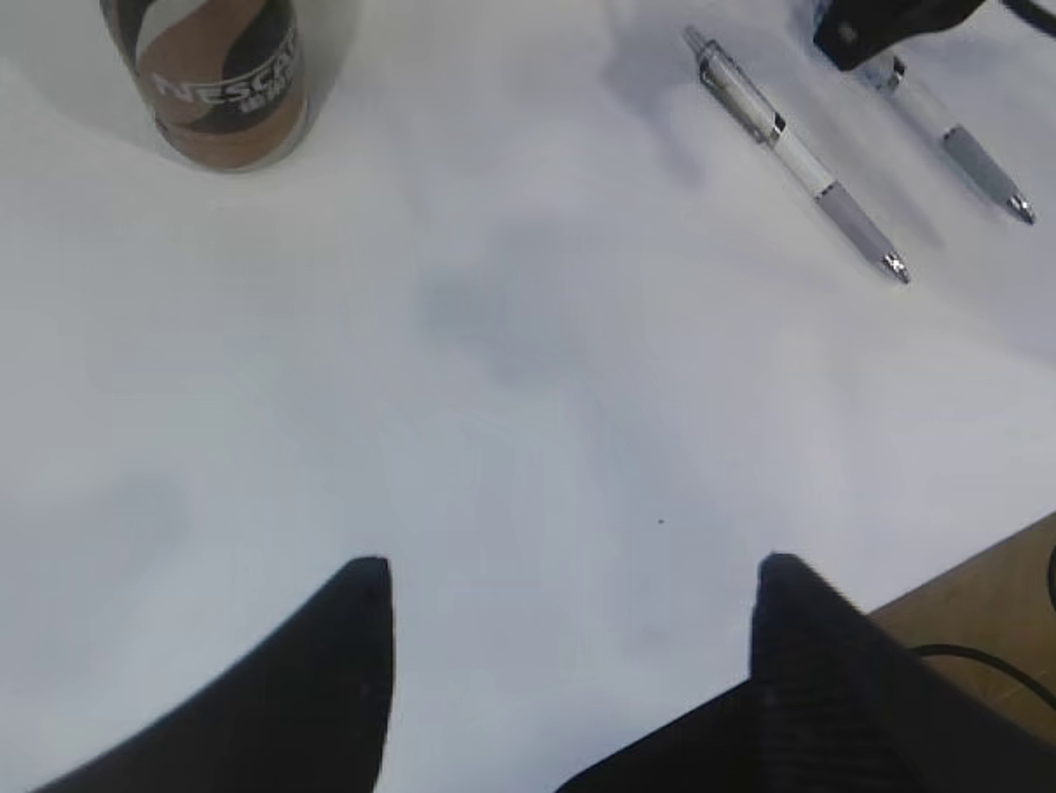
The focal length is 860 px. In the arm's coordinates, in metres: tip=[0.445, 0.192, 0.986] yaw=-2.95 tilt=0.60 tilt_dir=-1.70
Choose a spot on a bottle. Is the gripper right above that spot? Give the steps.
Bottle: at (215, 65)
Where the gripper would land: (447, 584)
Error right in the image ≈ -0.083 m
Error up in the image ≈ 0.157 m
Image right, in the arm's axes = (cos(yaw), sin(yaw)) = (cos(-2.95), sin(-2.95)) = (-0.982, -0.190)
Image up, in the arm's axes = (-sin(yaw), cos(yaw)) = (0.190, -0.982)
Move = error right · image right + error up · image up = -0.083 · (-0.982, -0.190) + 0.157 · (0.190, -0.982) = (0.111, -0.138) m
Target = tip + move = (0.445, 0.192) + (0.111, -0.138) = (0.556, 0.054) m
Length of the move = √(0.111² + (-0.138)²) = 0.177 m
Lined up (within 0.02 m)? 0.177 ≥ 0.02, so no
